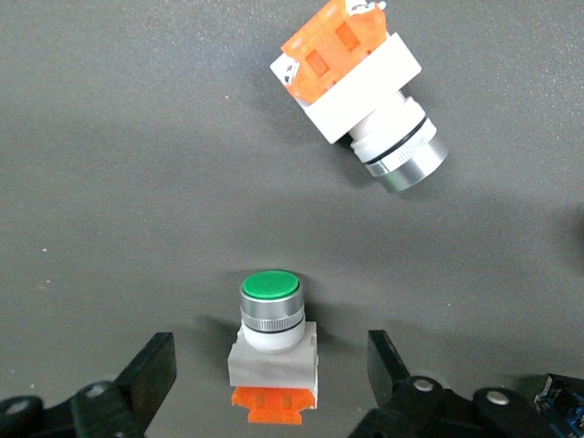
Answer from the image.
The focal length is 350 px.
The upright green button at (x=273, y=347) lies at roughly 145 millimeters from the camera.
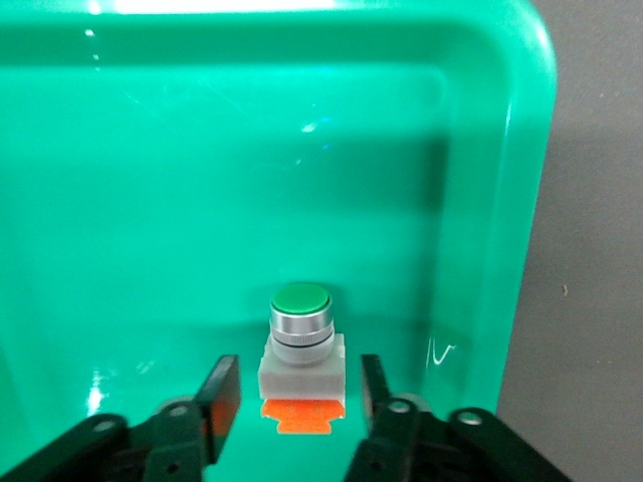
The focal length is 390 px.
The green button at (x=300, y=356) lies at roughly 160 millimeters from the camera.
